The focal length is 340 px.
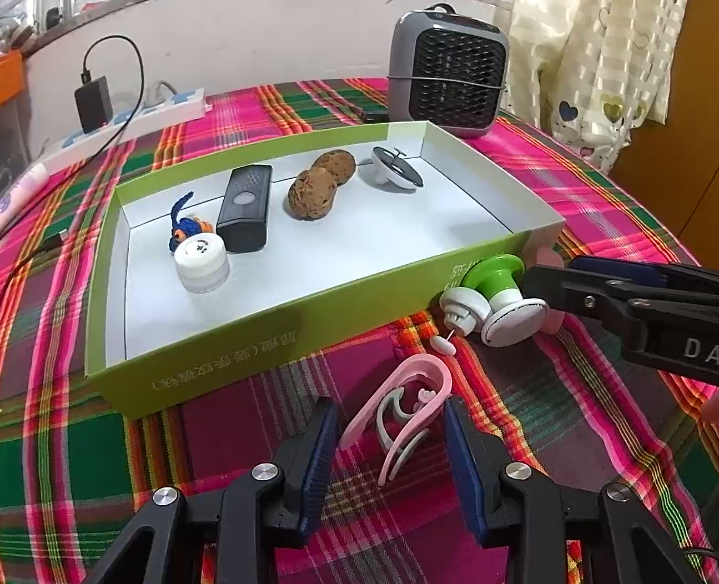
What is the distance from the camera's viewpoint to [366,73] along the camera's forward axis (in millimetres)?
551

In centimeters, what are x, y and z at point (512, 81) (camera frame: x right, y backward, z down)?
(32.4, -60.0, -47.8)

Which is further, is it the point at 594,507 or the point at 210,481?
the point at 210,481

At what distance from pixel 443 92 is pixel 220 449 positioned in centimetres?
32.2

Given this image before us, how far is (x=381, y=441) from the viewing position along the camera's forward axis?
0.114 metres

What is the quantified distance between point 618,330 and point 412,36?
0.936 ft

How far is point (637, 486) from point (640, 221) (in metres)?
0.288

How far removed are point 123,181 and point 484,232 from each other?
0.306m

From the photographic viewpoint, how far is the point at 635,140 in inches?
27.23

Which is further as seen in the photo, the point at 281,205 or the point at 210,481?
the point at 281,205

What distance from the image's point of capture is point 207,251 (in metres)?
0.154

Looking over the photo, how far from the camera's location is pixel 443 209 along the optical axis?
22.3 cm

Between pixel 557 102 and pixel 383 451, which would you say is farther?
pixel 557 102

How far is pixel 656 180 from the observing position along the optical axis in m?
0.677

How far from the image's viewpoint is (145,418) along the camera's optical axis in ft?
0.383

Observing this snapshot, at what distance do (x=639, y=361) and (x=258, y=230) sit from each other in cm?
17.3

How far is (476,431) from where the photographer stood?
0.089 metres

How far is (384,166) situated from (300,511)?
0.199 m

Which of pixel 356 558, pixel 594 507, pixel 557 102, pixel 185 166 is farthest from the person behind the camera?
pixel 557 102

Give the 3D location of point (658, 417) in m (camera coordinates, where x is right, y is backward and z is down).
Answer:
(0.161, -0.122, 0.065)

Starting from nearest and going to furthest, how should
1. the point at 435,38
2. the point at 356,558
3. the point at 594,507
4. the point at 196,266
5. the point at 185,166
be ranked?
the point at 594,507, the point at 356,558, the point at 196,266, the point at 185,166, the point at 435,38

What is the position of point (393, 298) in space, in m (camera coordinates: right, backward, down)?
(0.014, -0.141, 0.003)

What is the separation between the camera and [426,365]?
123 millimetres
